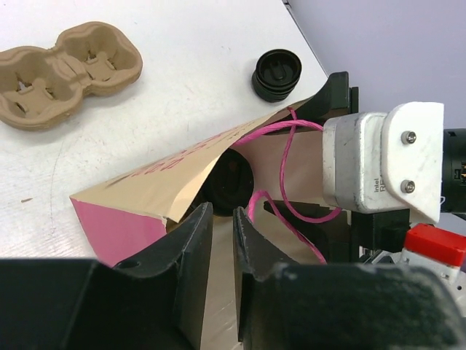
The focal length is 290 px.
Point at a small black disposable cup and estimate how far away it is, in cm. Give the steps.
Pixel: (277, 73)
Edge pixels: (263, 99), (288, 50)
Size in the image = sqrt((288 - 263)^2 + (99 - 50)^2) = 55 px
Physical size ≈ 10.6 cm
Depth = focal length * physical size / size in the image = 290 * 10.6 / 55 = 55.9 cm
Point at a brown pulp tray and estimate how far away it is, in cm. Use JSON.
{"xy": [92, 58], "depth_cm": 45.7}
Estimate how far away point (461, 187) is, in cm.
17.0
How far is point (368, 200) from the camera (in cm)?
11.6
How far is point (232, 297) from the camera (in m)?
0.450
